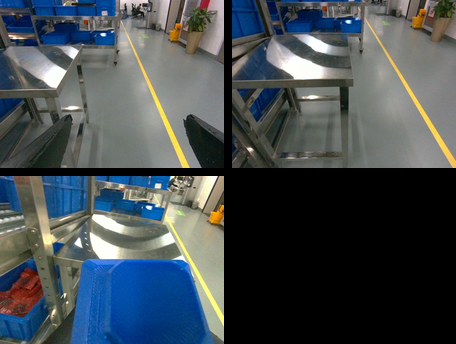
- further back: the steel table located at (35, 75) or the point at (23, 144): point at (23, 144)
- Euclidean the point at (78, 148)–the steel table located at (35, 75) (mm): 604
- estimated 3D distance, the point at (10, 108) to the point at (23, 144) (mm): 336
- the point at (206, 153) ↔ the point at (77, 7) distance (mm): 2861
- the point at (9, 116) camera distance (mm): 1129
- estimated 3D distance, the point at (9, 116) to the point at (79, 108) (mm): 554
